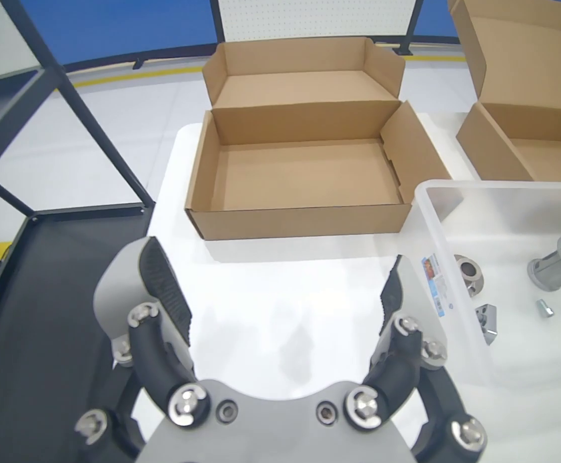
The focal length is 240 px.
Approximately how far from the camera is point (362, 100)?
0.40 metres

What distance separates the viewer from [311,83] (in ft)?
1.52

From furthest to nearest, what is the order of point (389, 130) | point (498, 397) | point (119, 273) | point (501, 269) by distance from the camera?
point (389, 130) → point (501, 269) → point (498, 397) → point (119, 273)

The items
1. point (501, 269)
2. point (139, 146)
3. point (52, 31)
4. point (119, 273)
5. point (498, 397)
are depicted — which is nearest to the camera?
point (119, 273)

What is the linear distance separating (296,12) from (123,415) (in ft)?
6.51

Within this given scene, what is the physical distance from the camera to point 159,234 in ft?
1.06

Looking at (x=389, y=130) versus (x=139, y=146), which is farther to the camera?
(x=139, y=146)

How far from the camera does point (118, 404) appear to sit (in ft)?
0.22

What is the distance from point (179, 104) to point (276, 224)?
138.0 centimetres

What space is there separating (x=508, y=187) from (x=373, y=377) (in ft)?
0.99

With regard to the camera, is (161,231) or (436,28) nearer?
(161,231)

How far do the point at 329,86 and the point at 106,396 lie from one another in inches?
20.14

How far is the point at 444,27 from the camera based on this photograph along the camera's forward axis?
1.65m

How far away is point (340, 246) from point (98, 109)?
1682 mm

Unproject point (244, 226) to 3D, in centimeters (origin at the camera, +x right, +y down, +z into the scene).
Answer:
(-4.5, -0.6, 29.6)

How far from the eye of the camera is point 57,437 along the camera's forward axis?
32.8 centimetres

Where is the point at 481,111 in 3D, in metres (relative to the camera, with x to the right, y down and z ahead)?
(0.317, -0.190, 0.385)

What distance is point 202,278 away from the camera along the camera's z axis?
29.1 cm

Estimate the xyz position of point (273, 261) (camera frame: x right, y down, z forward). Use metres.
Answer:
(-0.009, 0.038, 0.305)

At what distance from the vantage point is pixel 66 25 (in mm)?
1288

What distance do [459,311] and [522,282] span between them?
0.20 meters

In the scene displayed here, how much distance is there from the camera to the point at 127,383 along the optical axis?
2.89 inches

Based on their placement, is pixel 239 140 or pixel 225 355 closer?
pixel 225 355
